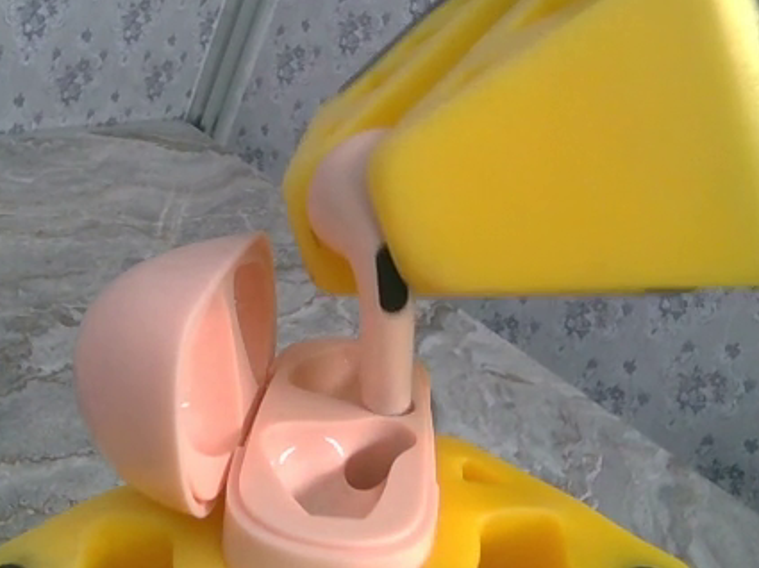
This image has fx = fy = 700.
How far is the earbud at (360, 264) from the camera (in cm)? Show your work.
Actual size ~ 3.1 cm
Endpoints: (342, 144), (384, 412)
Size in the image = sqrt((384 - 342)**2 + (412 - 144)**2) = 271 px
Distance from the camera = focal length * actual size / size in the image = 700 * 3.1 / 271 = 8.0 cm
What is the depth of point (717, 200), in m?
0.062
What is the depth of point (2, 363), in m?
0.380
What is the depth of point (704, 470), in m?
0.635
